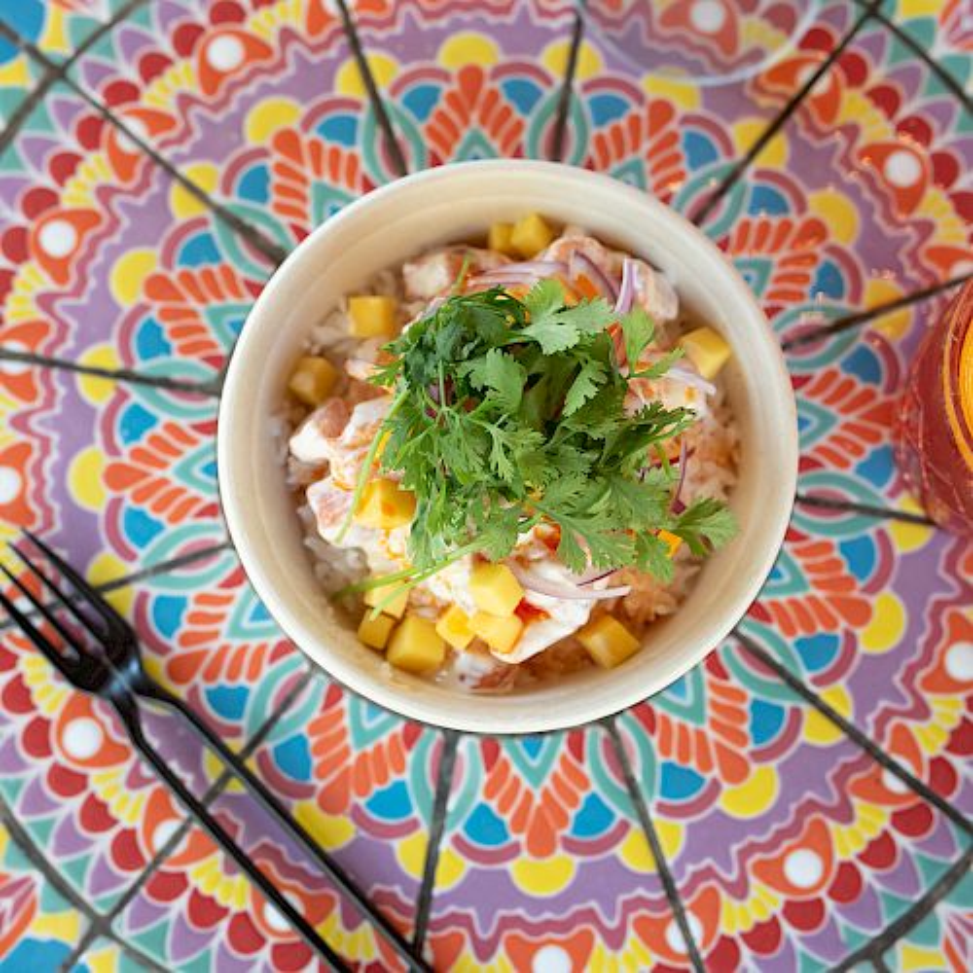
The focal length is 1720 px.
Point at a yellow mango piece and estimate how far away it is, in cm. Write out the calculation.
Pixel: (415, 645)
Edges: (399, 625), (434, 668)
Size in the image = sqrt((434 - 399)**2 + (668 - 625)**2) = 55 px
True size ~ 1.4 cm
Distance = focal length * true size / size in the image = 1720 * 1.4 / 55 = 43.8 cm
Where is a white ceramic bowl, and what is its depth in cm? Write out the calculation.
Pixel: (468, 218)
Edges: (234, 355), (791, 506)
Size in the image = sqrt((791 - 234)**2 + (506 - 355)**2) = 577 px
True size ~ 14.3 cm
Distance = focal length * true size / size in the image = 1720 * 14.3 / 577 = 42.6 cm
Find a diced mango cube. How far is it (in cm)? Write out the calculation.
Pixel: (608, 641)
Edges: (582, 629), (635, 652)
Size in the image = sqrt((635 - 582)**2 + (652 - 629)**2) = 58 px
True size ~ 1.5 cm
Distance = focal length * true size / size in the image = 1720 * 1.5 / 58 = 44.5 cm
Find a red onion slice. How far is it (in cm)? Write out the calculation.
Pixel: (563, 588)
Edges: (508, 567), (625, 594)
Size in the image = sqrt((625 - 508)**2 + (594 - 567)**2) = 120 px
True size ~ 2.9 cm
Distance = focal length * true size / size in the image = 1720 * 2.9 / 120 = 41.6 cm
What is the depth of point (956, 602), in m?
0.473
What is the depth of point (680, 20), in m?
0.492
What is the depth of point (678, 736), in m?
0.468
